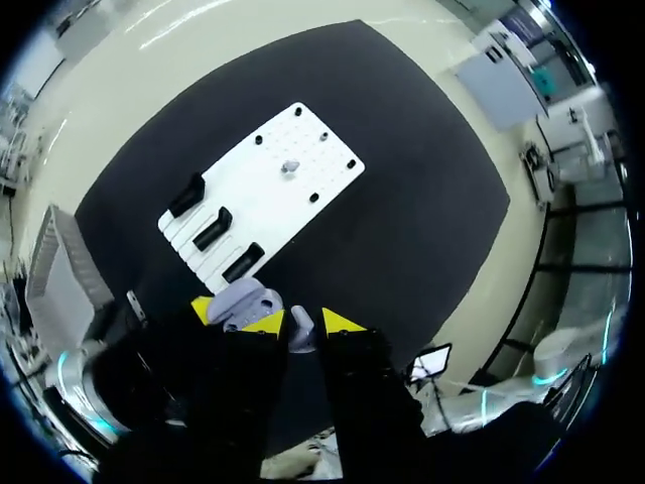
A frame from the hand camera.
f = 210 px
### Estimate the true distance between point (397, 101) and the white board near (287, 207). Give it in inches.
roughly 12.5 in

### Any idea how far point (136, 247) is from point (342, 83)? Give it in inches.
roughly 18.3 in

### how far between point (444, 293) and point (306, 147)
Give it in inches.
roughly 14.1 in

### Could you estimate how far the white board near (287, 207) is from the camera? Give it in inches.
roughly 11.6 in

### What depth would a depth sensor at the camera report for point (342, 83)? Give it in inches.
roughly 12.9 in

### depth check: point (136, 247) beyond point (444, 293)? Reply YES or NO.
NO

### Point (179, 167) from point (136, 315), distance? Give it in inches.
roughly 9.2 in

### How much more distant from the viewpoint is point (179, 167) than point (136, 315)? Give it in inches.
roughly 5.8 in

